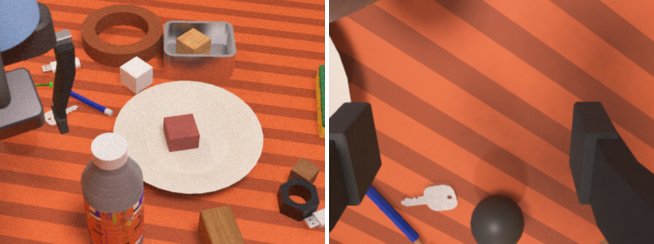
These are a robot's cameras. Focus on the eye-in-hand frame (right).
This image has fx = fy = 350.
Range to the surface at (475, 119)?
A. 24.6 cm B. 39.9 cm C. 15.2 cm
A
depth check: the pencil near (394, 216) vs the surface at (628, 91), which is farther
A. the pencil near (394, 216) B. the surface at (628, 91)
A
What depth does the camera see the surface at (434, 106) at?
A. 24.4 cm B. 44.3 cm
A
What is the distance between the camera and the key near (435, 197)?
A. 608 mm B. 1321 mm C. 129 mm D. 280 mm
D
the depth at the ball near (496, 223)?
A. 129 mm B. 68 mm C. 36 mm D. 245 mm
D
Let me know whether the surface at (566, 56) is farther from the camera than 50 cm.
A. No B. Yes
A
